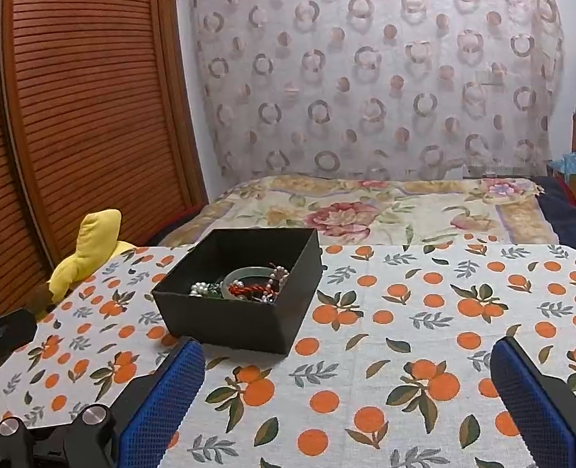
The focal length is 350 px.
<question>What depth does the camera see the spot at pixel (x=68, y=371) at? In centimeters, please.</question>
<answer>~30.4 centimetres</answer>
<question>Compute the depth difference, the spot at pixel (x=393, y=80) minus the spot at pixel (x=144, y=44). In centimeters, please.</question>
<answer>~73.7 centimetres</answer>
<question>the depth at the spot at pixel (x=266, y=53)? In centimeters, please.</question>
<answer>~202.2 centimetres</answer>
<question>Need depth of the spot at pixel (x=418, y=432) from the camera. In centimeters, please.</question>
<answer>~19.3 centimetres</answer>
